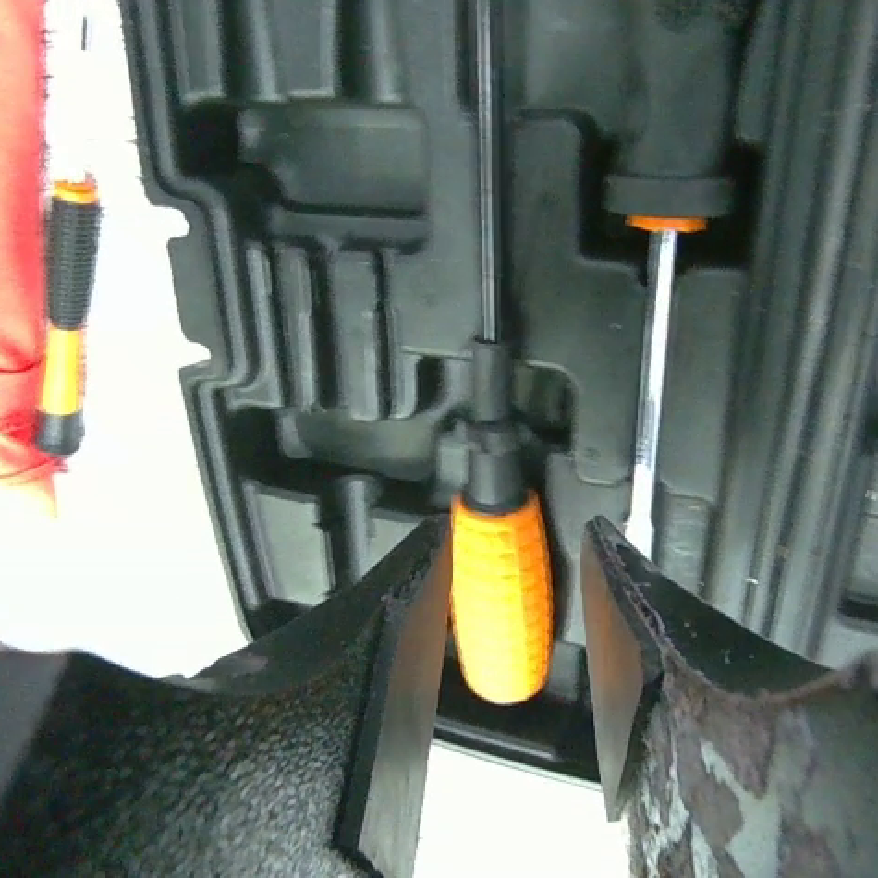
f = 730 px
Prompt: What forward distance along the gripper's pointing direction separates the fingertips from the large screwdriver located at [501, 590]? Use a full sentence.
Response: The gripper's remaining advance to be level with the large screwdriver located at [501, 590] is 0.6 cm.

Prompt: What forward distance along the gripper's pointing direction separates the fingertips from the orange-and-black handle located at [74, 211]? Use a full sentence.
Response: The gripper's remaining advance to be level with the orange-and-black handle located at [74, 211] is 10.2 cm.

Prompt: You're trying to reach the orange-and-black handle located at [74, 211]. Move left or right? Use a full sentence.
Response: Aligning the TCP with the orange-and-black handle located at [74, 211] requires a shift to the left.

